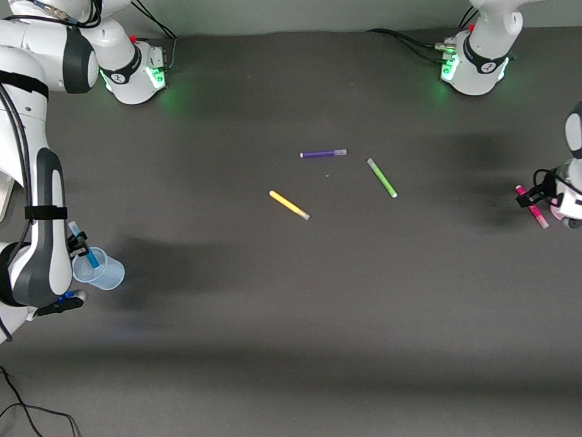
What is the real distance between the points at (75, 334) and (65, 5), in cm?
74.1
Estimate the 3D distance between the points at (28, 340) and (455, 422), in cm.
104.8
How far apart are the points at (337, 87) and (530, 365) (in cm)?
90.0
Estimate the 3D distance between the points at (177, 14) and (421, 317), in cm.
114.6
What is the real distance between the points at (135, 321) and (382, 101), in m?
0.926
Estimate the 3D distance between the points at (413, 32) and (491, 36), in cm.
33.7
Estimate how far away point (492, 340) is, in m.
0.983
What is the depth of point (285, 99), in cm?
123.9
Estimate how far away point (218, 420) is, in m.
0.952
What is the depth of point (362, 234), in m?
1.093
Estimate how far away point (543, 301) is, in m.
1.009
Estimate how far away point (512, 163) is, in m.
1.143
